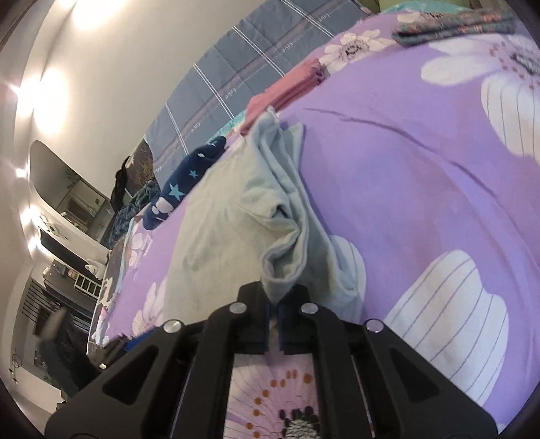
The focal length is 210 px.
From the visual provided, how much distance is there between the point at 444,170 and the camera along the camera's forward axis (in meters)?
0.086

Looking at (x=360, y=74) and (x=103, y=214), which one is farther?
(x=103, y=214)

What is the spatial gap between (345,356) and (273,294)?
0.153 feet

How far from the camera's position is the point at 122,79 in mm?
971

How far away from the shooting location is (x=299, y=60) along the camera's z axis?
75.7 centimetres

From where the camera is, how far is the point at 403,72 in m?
0.134

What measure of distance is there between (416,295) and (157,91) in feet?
5.147

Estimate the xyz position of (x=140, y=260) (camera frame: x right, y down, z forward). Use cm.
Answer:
(-48.6, 15.8, 67.3)

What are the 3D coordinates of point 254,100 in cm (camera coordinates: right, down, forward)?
(-4.1, -31.6, 49.6)

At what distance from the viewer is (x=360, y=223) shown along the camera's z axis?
12.1 cm

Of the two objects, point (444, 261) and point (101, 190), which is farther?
point (101, 190)

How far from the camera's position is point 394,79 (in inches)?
5.56

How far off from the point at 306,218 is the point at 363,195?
41mm

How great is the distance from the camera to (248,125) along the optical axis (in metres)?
0.393

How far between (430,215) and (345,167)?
77mm

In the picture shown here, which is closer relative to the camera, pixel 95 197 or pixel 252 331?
pixel 252 331

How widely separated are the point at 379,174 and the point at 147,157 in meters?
1.500

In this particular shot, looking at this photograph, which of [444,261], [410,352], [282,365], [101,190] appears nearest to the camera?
[410,352]

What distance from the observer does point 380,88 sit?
6.05 inches

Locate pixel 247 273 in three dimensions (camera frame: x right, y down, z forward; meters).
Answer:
(-0.018, 0.042, 0.160)

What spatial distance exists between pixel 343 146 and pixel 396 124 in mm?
50

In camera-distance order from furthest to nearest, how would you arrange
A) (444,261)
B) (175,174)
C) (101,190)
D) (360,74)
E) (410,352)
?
(101,190) > (175,174) > (360,74) > (444,261) > (410,352)

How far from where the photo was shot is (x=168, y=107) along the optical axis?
105.0 cm
